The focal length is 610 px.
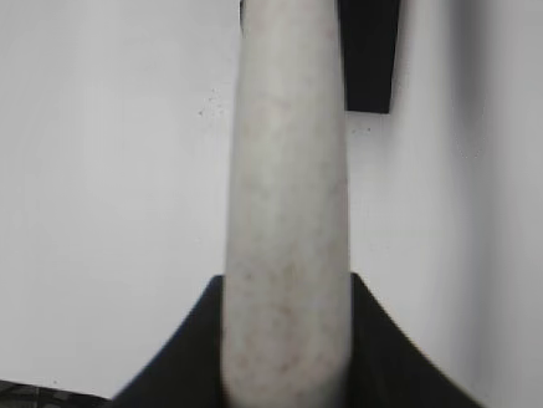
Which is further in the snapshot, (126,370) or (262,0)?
(126,370)

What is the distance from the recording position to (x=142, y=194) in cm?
33.3

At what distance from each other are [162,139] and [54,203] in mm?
70

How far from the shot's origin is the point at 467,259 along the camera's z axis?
11.82 inches

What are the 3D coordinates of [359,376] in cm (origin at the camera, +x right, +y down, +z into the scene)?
(1.2, 2.4, 8.6)

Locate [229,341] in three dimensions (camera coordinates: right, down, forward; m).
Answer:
(-0.006, 0.019, 0.083)

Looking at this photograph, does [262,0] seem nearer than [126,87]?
Yes

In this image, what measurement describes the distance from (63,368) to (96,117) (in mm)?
138

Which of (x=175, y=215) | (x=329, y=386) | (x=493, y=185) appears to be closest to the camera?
(x=329, y=386)

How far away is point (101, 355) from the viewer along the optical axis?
1.099 ft

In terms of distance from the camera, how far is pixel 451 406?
0.075 m

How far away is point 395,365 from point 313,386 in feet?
0.043

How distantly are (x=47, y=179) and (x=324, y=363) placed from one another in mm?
296

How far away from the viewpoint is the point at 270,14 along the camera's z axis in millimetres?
86

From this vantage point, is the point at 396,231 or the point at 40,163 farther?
the point at 40,163

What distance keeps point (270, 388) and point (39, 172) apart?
0.977 feet

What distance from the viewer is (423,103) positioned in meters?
0.306

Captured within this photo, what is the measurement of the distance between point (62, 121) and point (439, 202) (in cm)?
20.8

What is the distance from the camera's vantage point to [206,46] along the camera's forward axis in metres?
0.328

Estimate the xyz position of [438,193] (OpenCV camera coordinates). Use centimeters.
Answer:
(8.4, -0.5, 30.3)

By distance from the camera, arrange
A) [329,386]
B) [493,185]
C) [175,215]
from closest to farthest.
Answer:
[329,386], [493,185], [175,215]

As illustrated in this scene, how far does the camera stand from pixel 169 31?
1.090ft

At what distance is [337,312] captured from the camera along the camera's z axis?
0.082 metres
